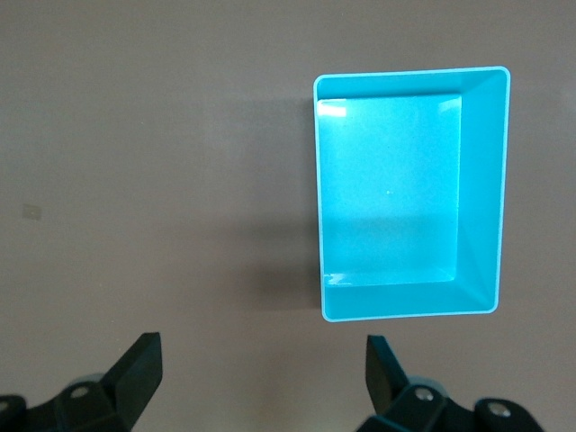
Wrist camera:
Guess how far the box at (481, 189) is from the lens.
~48.8 centimetres

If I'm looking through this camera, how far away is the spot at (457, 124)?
~53.1 centimetres

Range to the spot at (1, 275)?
~56.1 centimetres

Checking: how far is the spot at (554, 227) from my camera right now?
~55.6 centimetres

